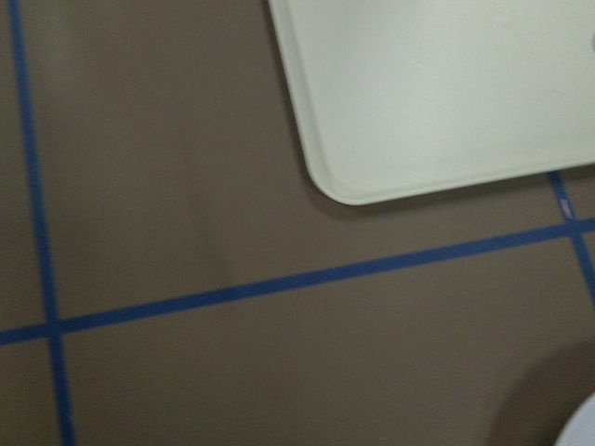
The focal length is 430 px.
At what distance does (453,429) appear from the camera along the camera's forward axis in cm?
29.7

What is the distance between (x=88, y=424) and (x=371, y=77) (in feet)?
1.10

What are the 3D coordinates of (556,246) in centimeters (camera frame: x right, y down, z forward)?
(19.3, 1.6, 32.3)

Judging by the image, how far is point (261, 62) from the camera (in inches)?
14.08

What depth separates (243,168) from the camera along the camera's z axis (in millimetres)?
340

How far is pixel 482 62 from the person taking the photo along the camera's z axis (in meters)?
0.35

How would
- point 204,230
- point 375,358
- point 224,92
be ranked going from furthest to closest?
1. point 224,92
2. point 204,230
3. point 375,358

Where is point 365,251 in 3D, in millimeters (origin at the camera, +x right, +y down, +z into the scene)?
(51, 19, 325)

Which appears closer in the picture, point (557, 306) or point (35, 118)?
point (557, 306)

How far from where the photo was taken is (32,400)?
1.011ft

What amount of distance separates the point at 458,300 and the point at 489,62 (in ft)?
0.64

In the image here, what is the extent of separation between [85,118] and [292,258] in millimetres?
206

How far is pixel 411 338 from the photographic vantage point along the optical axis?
311 mm

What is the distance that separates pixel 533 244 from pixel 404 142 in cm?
12.3

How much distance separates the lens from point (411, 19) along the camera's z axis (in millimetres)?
364

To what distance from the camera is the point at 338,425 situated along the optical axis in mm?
300

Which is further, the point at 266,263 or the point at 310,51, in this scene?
the point at 310,51

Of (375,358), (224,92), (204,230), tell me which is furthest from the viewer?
(224,92)

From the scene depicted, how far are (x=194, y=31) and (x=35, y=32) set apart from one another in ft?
0.46

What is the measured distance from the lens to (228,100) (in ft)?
1.16

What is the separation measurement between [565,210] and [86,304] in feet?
1.21

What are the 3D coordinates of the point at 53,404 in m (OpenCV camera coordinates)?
(-0.174, 0.128, 0.307)
